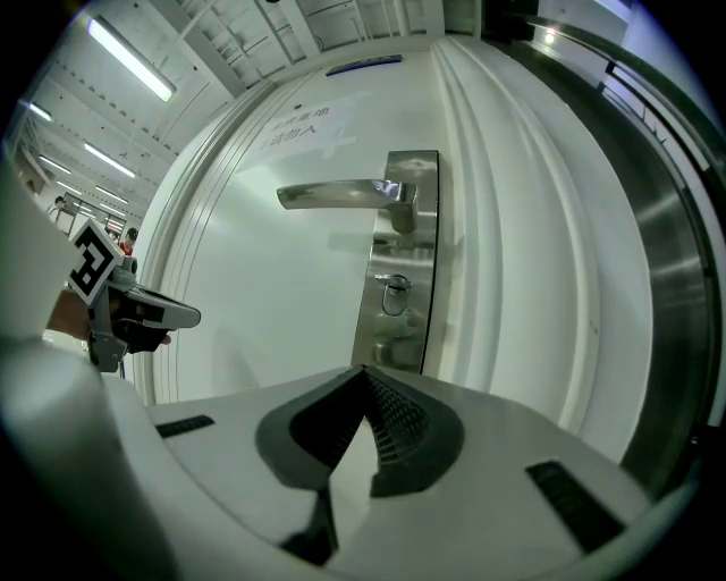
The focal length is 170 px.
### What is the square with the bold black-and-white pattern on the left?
It is a printed visual marker that a camera can recognise.

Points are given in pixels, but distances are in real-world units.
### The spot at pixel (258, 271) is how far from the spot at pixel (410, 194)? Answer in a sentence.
The distance from the spot at pixel (410, 194) to the spot at pixel (258, 271) is 9.0 inches.

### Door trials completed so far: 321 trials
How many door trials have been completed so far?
321 trials

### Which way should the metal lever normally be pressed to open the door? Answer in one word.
Down

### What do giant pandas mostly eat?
Giant pandas mostly eat bamboo.

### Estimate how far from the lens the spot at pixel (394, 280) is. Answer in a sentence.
From the lens, the spot at pixel (394, 280) is about 6.5 inches away.

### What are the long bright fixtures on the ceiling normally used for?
They are used to light up the room.

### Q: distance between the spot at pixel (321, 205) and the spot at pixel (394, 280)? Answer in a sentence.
A string stretched from the spot at pixel (321, 205) to the spot at pixel (394, 280) would measure 3.9 inches.

